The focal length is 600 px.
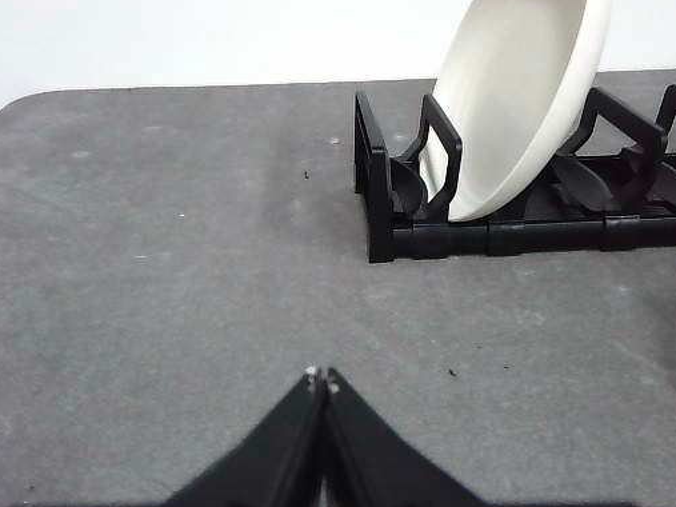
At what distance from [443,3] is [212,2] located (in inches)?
10.48

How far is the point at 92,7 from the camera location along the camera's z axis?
68.4cm

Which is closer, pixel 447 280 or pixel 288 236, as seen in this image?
pixel 447 280

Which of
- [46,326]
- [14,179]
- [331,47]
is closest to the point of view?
[46,326]

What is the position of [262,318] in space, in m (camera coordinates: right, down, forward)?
(-0.044, 0.037, 0.345)

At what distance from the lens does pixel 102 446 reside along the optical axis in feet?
0.876

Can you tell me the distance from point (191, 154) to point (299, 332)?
28.4cm

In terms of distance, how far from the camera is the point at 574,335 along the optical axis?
33.0 centimetres

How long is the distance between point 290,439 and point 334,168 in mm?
440

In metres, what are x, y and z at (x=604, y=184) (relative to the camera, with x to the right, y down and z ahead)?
(0.185, -0.048, 0.429)

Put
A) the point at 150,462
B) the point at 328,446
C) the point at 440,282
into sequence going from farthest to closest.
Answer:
1. the point at 440,282
2. the point at 150,462
3. the point at 328,446

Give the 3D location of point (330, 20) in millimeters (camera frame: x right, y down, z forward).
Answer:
(-10, -272, 717)

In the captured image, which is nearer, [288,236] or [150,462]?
[150,462]

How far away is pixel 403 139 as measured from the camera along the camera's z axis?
0.583 meters

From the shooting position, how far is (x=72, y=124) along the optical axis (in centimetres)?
62.6

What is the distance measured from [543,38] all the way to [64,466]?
0.365 m

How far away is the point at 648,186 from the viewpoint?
39.3cm

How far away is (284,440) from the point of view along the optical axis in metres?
0.095

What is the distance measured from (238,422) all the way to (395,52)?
57.6cm

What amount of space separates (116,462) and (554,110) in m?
0.265

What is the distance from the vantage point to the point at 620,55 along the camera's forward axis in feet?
2.567

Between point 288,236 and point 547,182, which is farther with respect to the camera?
point 547,182

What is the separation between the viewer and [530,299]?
1.176 ft
